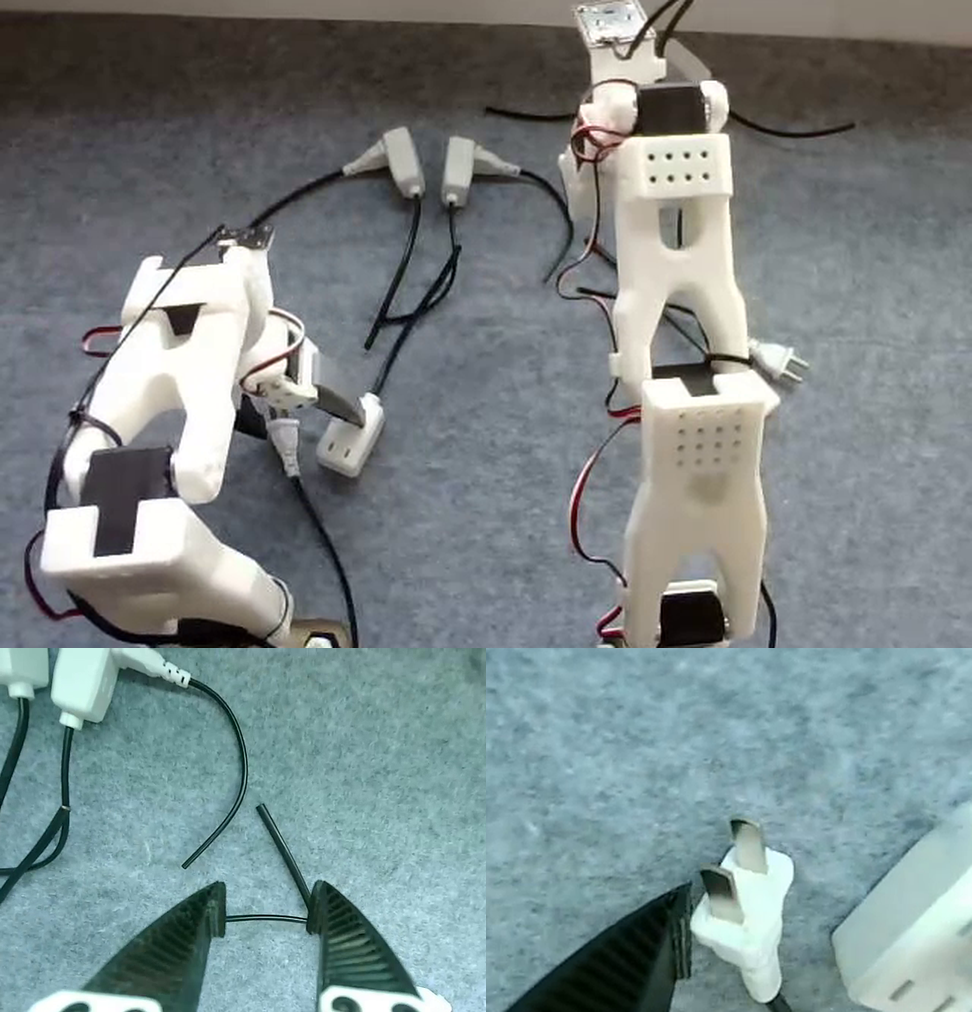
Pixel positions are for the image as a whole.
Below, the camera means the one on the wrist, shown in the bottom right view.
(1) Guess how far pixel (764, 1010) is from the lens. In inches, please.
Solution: Approx. 5.5 inches.
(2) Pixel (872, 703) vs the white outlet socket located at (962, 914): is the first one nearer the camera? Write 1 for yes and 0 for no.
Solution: 1
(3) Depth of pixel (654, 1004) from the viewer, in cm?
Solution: Approx. 10.4 centimetres.
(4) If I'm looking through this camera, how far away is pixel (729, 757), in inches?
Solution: Approx. 3.3 inches.
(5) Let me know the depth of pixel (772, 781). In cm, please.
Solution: Approx. 8.7 centimetres.
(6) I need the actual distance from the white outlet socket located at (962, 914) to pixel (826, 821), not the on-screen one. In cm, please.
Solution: Approx. 3.5 centimetres.
